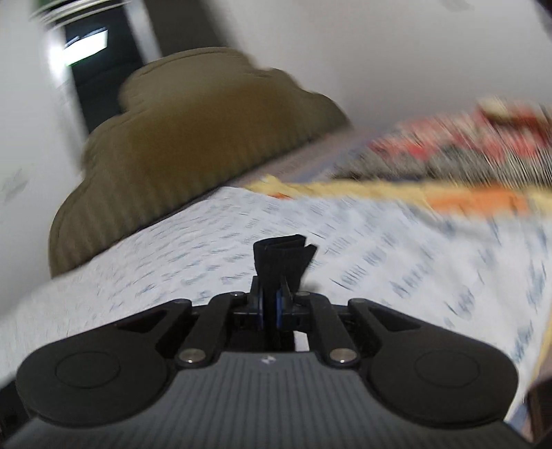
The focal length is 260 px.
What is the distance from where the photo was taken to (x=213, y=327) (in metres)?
0.074

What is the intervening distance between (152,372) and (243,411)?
0.024 meters

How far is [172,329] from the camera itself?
0.073 metres

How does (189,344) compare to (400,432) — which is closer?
(400,432)

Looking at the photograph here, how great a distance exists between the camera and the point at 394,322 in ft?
0.256

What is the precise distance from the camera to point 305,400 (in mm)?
45

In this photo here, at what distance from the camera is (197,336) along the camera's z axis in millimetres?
67

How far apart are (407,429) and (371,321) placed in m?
0.044

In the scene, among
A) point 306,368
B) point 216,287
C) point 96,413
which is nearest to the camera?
point 96,413

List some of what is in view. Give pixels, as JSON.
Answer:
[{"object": "patterned blanket", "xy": [466, 145]}, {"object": "pants", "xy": [281, 259]}]

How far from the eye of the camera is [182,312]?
8.3 centimetres

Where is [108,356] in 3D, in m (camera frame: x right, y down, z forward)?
(-0.045, 0.032, 0.051)

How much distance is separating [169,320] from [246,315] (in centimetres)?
3.1

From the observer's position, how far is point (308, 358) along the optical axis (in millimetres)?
59

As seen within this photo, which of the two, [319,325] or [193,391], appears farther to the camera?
[319,325]

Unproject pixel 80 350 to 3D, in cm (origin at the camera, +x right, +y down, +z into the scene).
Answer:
(-5.4, 3.2, 4.9)

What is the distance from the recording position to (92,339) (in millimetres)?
56
